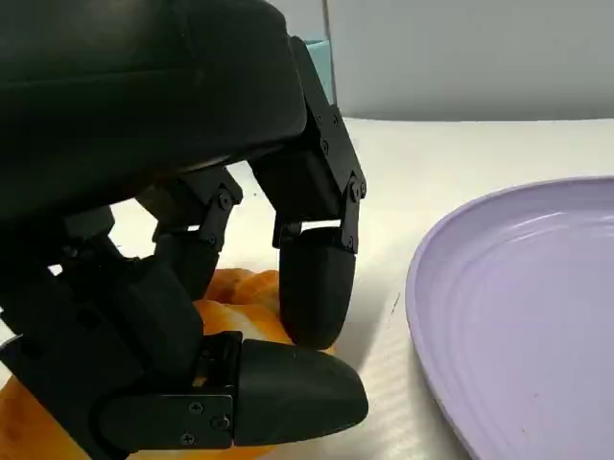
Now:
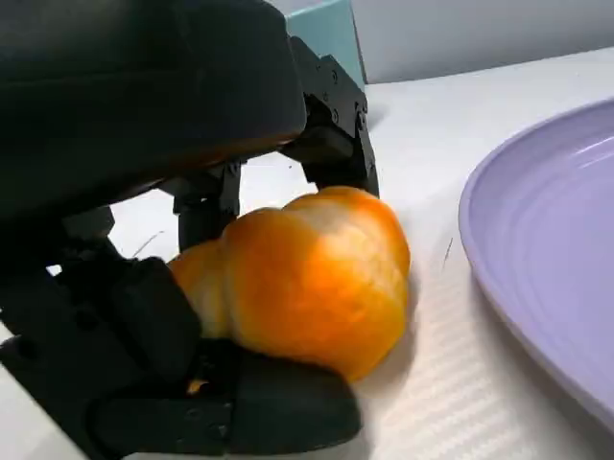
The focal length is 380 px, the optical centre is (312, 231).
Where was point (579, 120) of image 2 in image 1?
[520, 197]
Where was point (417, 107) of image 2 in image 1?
[383, 149]
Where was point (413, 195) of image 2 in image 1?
[370, 242]
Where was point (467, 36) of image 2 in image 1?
[435, 87]
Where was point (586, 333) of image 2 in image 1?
[502, 403]
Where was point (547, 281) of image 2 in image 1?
[476, 349]
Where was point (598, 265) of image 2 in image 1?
[519, 339]
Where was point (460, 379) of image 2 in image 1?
[392, 437]
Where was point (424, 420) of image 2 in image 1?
out of view
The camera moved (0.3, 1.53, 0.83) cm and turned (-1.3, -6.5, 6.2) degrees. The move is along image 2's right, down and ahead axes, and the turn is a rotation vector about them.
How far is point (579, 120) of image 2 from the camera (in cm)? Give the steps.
Match in image 1: (520, 197)
Lens distortion: small
With the camera's turn undone = (520, 197) rotated by (1.3, 6.5, -6.2) degrees = (575, 159)
Disparity in y = 159 - 120 = 39 px
Pixels from centre = 159 - 231 = -72 px
Depth = (focal length · move down - pixels from centre · move ahead) / disparity = (380 · 1.53 - (-72) · 0.83) / 39 = (581.4 - (-59.76)) / 39 = 641.16 / 39 = 16.4 cm
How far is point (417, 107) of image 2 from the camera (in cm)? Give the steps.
Match in image 1: (383, 149)
Lens distortion: small
With the camera's turn undone = (383, 149) rotated by (1.3, 6.5, -6.2) degrees = (419, 128)
Disparity in y = 128 - 107 = 21 px
Pixels from centre = 128 - 231 = -103 px
Depth = (focal length · move down - pixels from centre · move ahead) / disparity = (380 · 1.53 - (-103) · 0.83) / 21 = (581.4 - (-85.49)) / 21 = 666.89 / 21 = 31.8 cm
